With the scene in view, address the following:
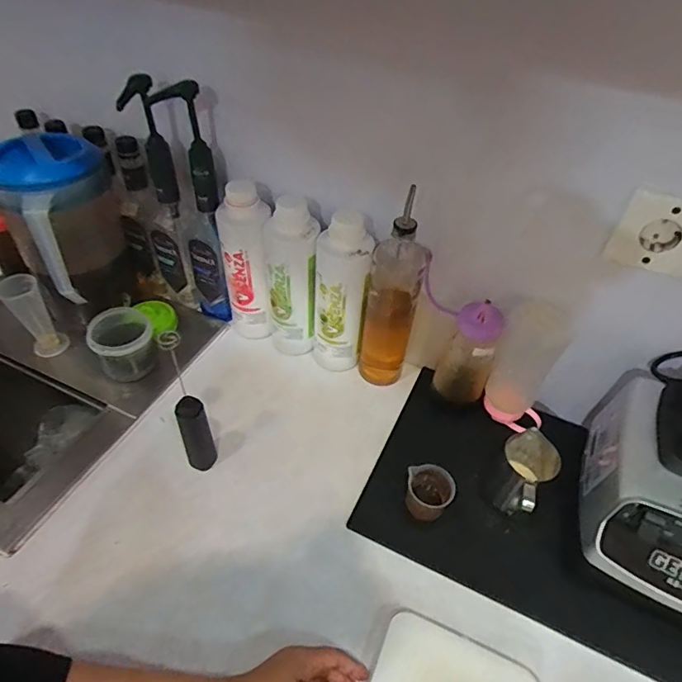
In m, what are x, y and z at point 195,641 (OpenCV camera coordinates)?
(-0.156, 0.321, 0.518)

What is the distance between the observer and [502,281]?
2.111ft

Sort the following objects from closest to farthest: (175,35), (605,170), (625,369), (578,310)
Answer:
(605,170), (578,310), (625,369), (175,35)

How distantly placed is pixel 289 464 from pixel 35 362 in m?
0.459

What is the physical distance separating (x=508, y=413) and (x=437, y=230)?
275 millimetres

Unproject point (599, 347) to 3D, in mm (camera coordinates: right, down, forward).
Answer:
(324, 8, 607)

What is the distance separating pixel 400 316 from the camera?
26.89 inches

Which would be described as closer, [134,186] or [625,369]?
[625,369]

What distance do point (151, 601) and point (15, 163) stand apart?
57.9 cm

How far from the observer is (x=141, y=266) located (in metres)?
0.848

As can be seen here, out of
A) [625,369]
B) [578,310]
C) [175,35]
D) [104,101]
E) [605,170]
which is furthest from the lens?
[104,101]

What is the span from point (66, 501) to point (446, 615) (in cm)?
47.8

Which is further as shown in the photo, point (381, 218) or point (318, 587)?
point (381, 218)

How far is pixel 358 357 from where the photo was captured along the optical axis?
0.770 metres

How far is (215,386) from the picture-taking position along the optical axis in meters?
0.749

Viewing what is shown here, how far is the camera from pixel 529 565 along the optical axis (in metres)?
0.596

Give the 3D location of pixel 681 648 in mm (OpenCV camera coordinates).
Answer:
(361, 326, 513)

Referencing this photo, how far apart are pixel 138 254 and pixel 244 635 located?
605 mm

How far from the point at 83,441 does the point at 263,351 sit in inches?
11.33

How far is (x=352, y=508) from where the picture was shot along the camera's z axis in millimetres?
617

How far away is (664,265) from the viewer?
1.732 ft

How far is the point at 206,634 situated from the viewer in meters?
0.522

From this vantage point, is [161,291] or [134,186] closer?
[134,186]
